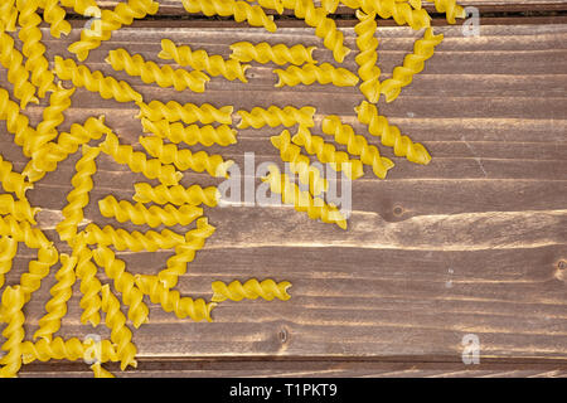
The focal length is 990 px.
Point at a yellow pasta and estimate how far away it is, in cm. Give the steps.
Position in the image: (149, 213)
Edge pixels: (98, 208), (200, 215)
Size in the image = √((200 - 98)² + (215 - 208)²) = 102 px
Actual size ≈ 4.2 cm
Distance from the camera = focal length · actual size / size in the image = 990 · 4.2 / 102 = 40.8 cm
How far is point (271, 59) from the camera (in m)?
0.411
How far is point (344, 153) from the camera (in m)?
0.409
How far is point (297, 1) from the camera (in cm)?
40.7
